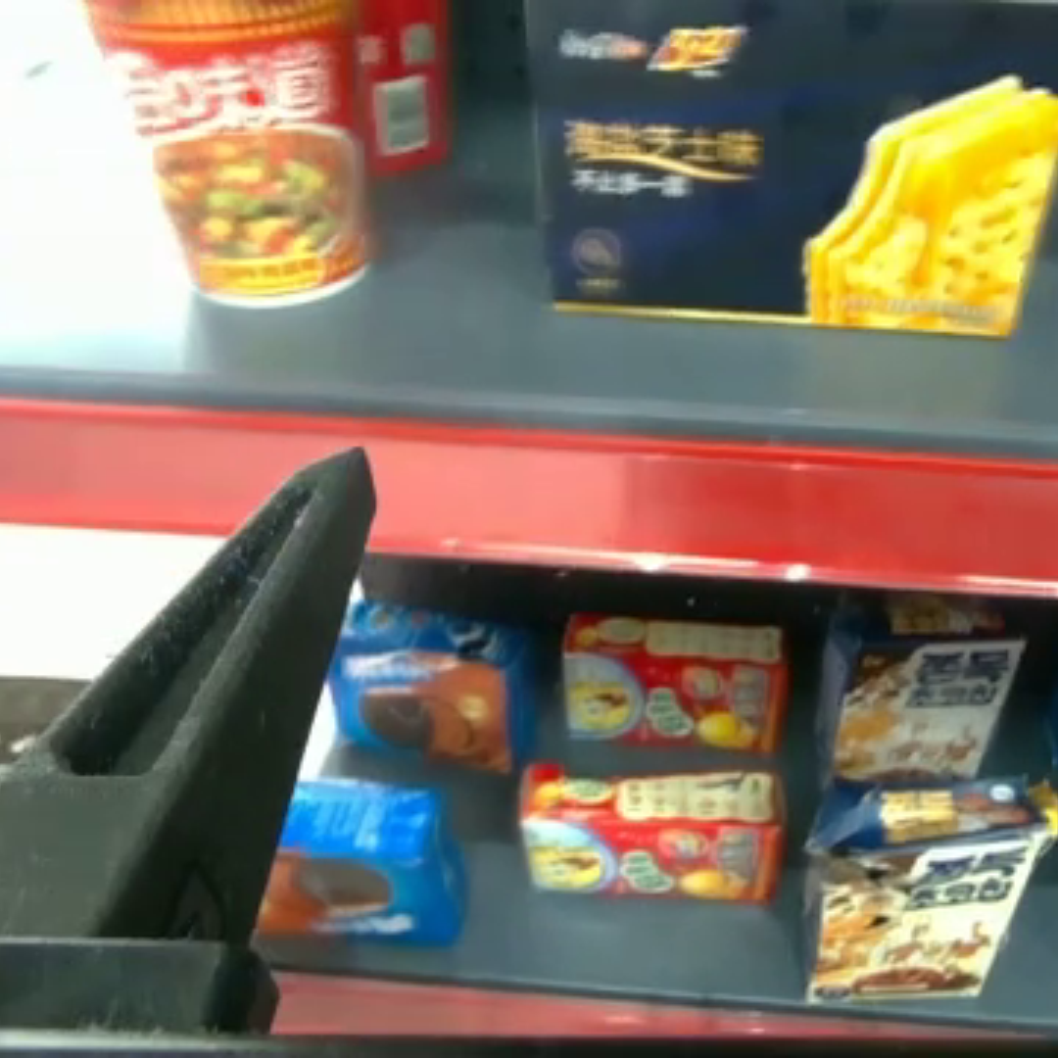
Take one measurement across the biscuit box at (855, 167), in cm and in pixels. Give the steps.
Real span ~ 15.2 cm
Edge pixels: (539, 167), (1056, 167)
Apparent span = 1056 - 539 = 517 px
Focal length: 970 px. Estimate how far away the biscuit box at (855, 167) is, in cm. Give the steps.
Depth = focal length * real span / apparent span = 970 * 15.2 / 517 = 28.5 cm
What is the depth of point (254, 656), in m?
0.091
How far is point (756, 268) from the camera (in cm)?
30.1
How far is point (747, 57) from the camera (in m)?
0.265
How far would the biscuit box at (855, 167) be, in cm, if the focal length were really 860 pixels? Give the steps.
Depth = focal length * real span / apparent span = 860 * 15.2 / 517 = 25.3 cm
